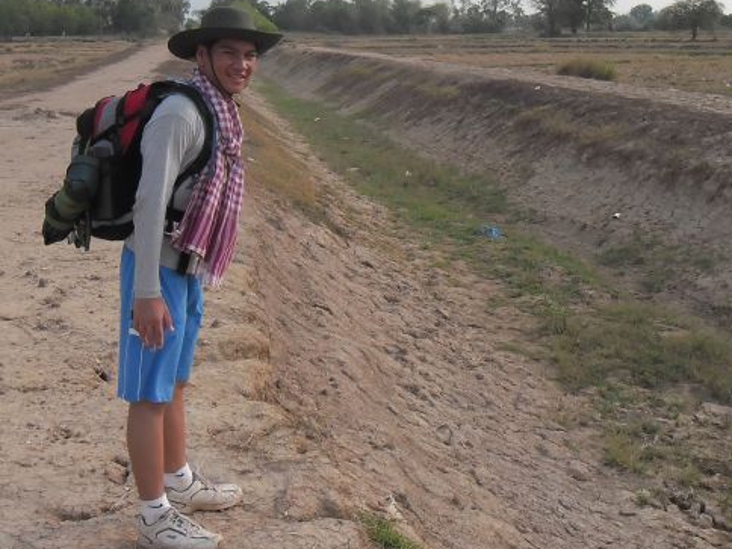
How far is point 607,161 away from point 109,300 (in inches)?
421

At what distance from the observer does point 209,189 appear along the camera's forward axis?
304cm

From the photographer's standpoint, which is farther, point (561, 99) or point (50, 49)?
point (50, 49)

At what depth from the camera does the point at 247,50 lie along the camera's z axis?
3.13 meters

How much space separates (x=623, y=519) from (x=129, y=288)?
4.23 meters

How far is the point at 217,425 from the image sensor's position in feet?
15.6

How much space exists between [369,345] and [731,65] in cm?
3297

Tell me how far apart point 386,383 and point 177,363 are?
4.29m

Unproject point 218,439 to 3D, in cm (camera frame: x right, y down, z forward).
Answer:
(-78, 87, 461)

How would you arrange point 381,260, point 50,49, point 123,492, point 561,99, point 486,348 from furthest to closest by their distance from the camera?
point 50,49
point 561,99
point 381,260
point 486,348
point 123,492

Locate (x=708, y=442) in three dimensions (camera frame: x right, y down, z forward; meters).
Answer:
(2.80, 1.37, 7.14)

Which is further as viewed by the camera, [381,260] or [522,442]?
[381,260]

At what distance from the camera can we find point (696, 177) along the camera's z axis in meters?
12.7

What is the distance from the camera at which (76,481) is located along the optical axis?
4.07 meters

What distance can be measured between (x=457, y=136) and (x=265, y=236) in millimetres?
12547

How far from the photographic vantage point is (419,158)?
21061 mm

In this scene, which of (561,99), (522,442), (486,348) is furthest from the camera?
(561,99)

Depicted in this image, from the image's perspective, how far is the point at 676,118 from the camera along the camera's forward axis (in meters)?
14.9

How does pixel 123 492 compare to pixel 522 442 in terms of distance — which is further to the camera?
pixel 522 442

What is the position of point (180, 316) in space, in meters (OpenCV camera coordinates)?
(-0.68, 0.15, 3.15)

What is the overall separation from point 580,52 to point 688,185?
41703 mm

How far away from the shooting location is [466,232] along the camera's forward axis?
14020 mm

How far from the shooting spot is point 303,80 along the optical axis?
45.4m
